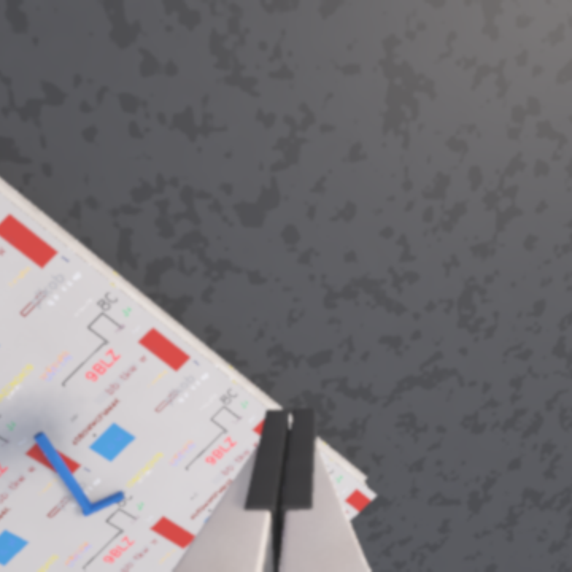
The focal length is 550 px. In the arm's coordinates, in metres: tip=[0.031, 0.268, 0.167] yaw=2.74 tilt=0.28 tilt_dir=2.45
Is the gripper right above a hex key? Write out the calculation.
Hex key: at (72, 482)
Spot straight below the gripper: (244, 310)
Error right in the image ≈ -0.071 m
Error up in the image ≈ -0.055 m
Image right, in the arm's axes = (cos(yaw), sin(yaw)) = (cos(2.74), sin(2.74)) = (-0.920, 0.391)
Image up, in the arm's axes = (-sin(yaw), cos(yaw)) = (-0.391, -0.920)
Move = error right · image right + error up · image up = -0.071 · (-0.920, 0.391) + (-0.055) · (-0.391, -0.920) = (0.087, 0.023) m
Goal = tip + move = (0.031, 0.268) + (0.087, 0.023) = (0.118, 0.291) m
Length of the move = √(0.087² + 0.023²) = 0.090 m
Lined up (within 0.02 m)? 0.090 ≥ 0.02, so no
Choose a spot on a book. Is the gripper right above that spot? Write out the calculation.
Book: at (3, 366)
Spot straight below the gripper: (244, 310)
Error right in the image ≈ -0.086 m
Error up in the image ≈ -0.006 m
Image right, in the arm's axes = (cos(yaw), sin(yaw)) = (cos(2.74), sin(2.74)) = (-0.920, 0.391)
Image up, in the arm's axes = (-sin(yaw), cos(yaw)) = (-0.391, -0.920)
Move = error right · image right + error up · image up = -0.086 · (-0.920, 0.391) + (-0.006) · (-0.391, -0.920) = (0.081, -0.028) m
Goal = tip + move = (0.031, 0.268) + (0.081, -0.028) = (0.112, 0.240) m
Length of the move = √(0.081² + (-0.028)²) = 0.086 m
Lined up (within 0.02 m)? 0.086 ≥ 0.02, so no
